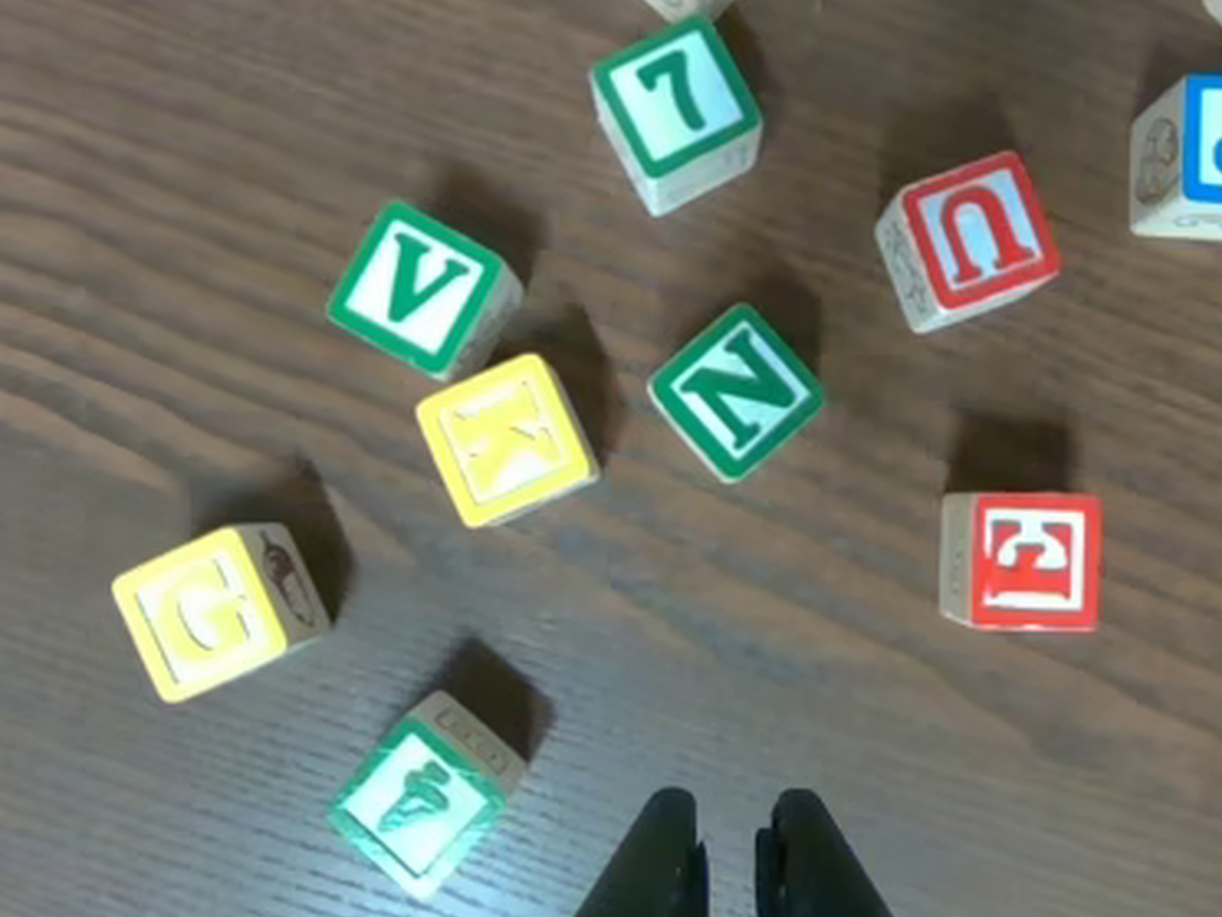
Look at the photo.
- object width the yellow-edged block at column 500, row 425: 3 centimetres
